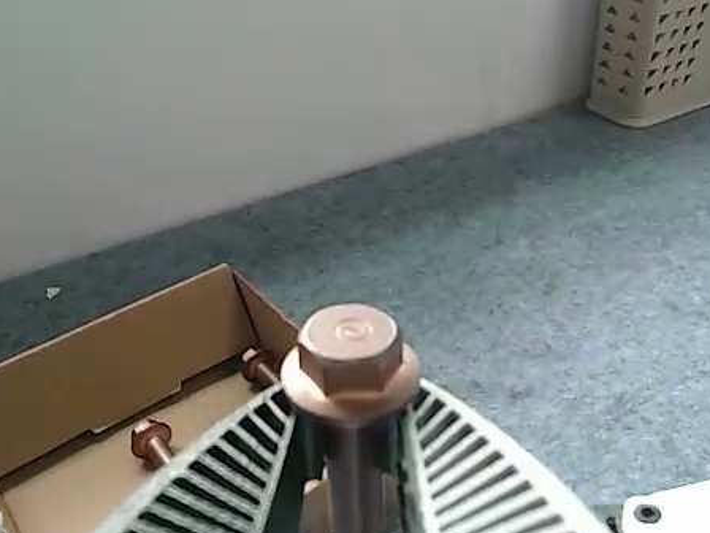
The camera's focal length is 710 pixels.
Of point column 347, row 211 and the copper bolt near column 351, row 435, which lies nearer to the camera?
Answer: copper bolt near column 351, row 435
Of point column 675, row 119 and point column 181, row 59, which lies nearer to the camera?
Answer: point column 181, row 59
Of the perforated beige holder near column 671, row 15 and point column 598, row 284, which lies nearer to the camera?
Answer: point column 598, row 284
What distance separates the perforated beige holder near column 671, row 15 from point column 121, row 403? Answer in millimeters. Just the number.
Answer: 513
What's the distance to point column 121, row 403 from the camera position? Answer in millimeters. Just the number.
Answer: 374
distance camera point column 674, row 422
Answer in millimeters. Just the number.
Answer: 368
